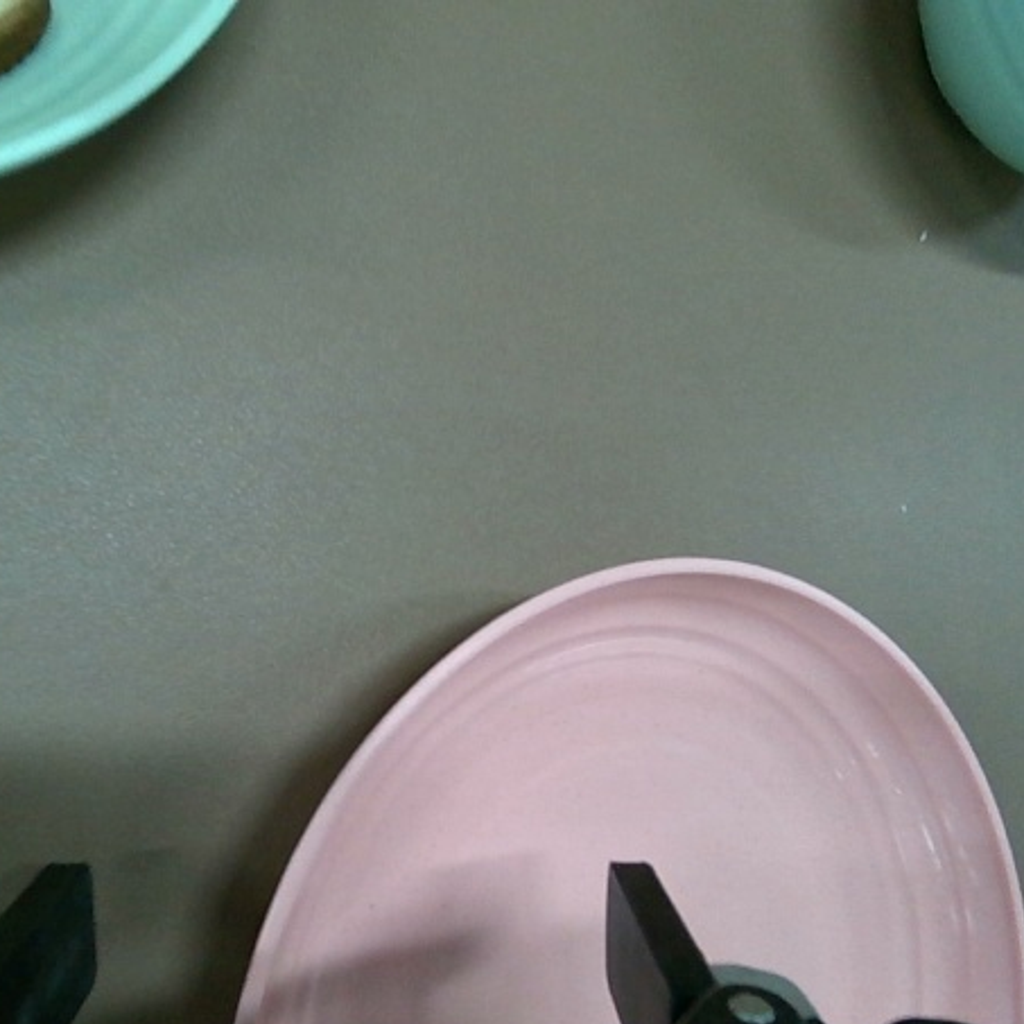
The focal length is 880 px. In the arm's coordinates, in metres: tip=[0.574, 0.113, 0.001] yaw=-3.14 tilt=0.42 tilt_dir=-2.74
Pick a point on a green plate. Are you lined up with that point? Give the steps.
Green plate: at (107, 55)
Going straight down, the gripper lands at: (352, 883)
Offset right in the image ≈ -0.046 m
Offset up in the image ≈ 0.153 m
Image right, in the arm's axes = (cos(yaw), sin(yaw)) = (cos(-3.14), sin(-3.14)) = (-1.000, -0.002)
Image up, in the arm's axes = (-sin(yaw), cos(yaw)) = (0.002, -1.000)
Move = offset right × image right + offset up × image up = -0.046 × (-1.000, -0.002) + 0.153 × (0.002, -1.000) = (0.046, -0.153) m
Goal = tip + move = (0.574, 0.113) + (0.046, -0.153) = (0.620, -0.040) m
Length of the move = √(0.046² + (-0.153)²) = 0.160 m
Lined up (within 0.02 m)? 0.160 ≥ 0.02, so no
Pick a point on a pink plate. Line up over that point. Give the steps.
Pink plate: at (704, 722)
Going straight down, the gripper lands at: (352, 883)
Offset right in the image ≈ 0.089 m
Offset up in the image ≈ 0.024 m
Image right, in the arm's axes = (cos(yaw), sin(yaw)) = (cos(-3.14), sin(-3.14)) = (-1.000, -0.002)
Image up, in the arm's axes = (-sin(yaw), cos(yaw)) = (0.002, -1.000)
Move = offset right × image right + offset up × image up = 0.089 × (-1.000, -0.002) + 0.024 × (0.002, -1.000) = (-0.089, -0.024) m
Goal = tip + move = (0.574, 0.113) + (-0.089, -0.024) = (0.485, 0.089) m
Length of the move = √((-0.089)² + (-0.024)²) = 0.092 m
Lined up to begin with (within 0.02 m)? 0.092 ≥ 0.02, so no
